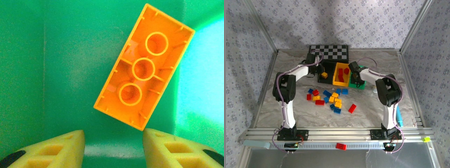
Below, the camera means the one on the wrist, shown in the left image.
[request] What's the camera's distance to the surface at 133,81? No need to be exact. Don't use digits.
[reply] Nine centimetres
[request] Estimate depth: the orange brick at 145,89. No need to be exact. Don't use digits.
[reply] Nine centimetres
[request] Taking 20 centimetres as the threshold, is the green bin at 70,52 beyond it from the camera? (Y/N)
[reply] N
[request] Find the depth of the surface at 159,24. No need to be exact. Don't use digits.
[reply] Eight centimetres
